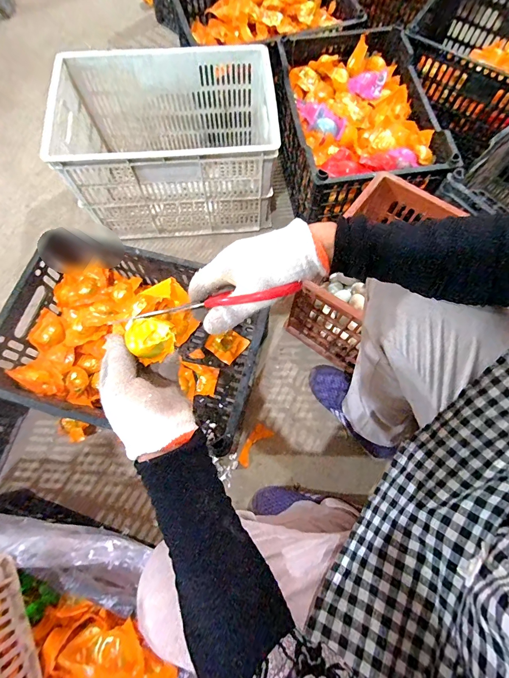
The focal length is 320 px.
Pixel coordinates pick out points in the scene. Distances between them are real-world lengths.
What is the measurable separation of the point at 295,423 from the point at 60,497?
0.51m

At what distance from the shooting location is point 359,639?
12.12 inches

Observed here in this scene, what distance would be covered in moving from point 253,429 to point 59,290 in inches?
19.14

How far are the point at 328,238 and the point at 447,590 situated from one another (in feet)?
1.15

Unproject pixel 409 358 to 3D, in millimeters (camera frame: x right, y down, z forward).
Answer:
(176, 22, 369)

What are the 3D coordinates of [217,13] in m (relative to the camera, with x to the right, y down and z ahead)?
(-0.101, -0.890, 0.884)

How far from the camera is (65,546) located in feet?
1.50

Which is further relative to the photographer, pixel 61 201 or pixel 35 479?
pixel 61 201

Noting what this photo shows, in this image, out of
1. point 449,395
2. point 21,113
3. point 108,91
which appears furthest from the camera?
point 21,113

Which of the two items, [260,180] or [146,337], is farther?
[260,180]

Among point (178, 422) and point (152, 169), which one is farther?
point (152, 169)

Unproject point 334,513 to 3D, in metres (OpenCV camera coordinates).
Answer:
(0.137, 0.300, 0.556)

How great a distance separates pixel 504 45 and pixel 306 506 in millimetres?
1234

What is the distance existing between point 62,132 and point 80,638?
35.28 inches

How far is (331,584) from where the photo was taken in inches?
12.64

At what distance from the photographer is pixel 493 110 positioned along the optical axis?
794 mm

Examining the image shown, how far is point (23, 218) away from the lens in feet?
2.92

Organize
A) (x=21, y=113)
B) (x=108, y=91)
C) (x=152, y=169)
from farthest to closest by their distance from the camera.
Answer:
(x=21, y=113) > (x=108, y=91) > (x=152, y=169)

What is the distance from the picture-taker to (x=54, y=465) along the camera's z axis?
2.278ft

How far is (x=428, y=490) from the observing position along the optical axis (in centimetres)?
36.9

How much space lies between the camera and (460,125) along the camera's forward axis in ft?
2.84

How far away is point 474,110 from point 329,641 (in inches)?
43.98

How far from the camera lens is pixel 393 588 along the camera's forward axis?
13.09 inches
